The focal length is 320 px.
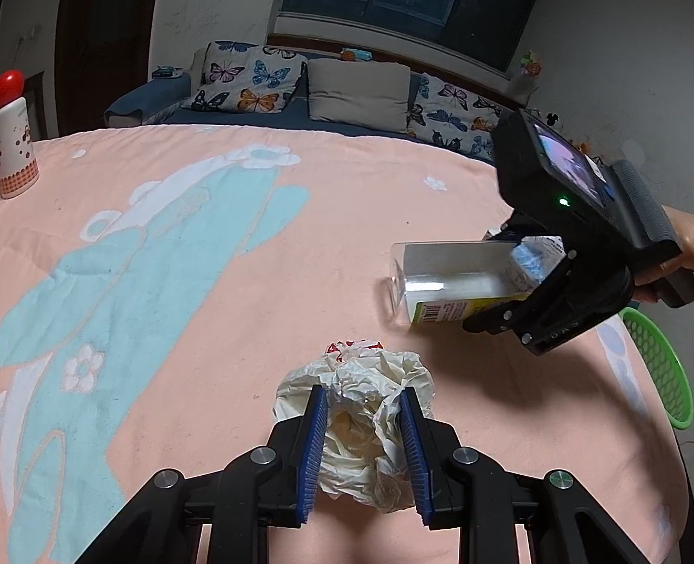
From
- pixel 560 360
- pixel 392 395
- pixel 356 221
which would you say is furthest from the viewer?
pixel 356 221

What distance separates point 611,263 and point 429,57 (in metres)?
2.82

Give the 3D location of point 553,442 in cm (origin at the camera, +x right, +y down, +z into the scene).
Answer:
(16.0, 12.1, 19.0)

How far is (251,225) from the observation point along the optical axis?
29.8 centimetres

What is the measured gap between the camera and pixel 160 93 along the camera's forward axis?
3.803ft

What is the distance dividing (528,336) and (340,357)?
118 mm

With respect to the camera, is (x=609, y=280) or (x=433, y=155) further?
(x=433, y=155)

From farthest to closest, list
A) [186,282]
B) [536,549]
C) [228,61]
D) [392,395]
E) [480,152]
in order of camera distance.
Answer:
[480,152] > [228,61] > [186,282] > [392,395] > [536,549]

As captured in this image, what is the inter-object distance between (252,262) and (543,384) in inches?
10.59

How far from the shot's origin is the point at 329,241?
30.1cm

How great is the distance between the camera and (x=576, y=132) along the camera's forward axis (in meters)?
1.65

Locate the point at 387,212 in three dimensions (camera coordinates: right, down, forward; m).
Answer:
(0.045, -0.080, 0.361)

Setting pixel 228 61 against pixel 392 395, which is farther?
pixel 228 61

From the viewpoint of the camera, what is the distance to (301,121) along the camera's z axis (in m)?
1.53

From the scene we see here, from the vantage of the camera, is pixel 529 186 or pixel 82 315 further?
pixel 82 315

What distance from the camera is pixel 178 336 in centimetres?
19.8

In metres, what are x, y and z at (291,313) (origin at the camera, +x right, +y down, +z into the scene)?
(-0.041, 0.023, 0.232)

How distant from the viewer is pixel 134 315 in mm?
201

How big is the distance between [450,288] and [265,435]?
0.578ft

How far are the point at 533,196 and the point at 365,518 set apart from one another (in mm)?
181

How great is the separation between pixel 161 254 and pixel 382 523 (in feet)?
0.87

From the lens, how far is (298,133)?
1.620 feet

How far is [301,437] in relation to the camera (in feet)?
0.27
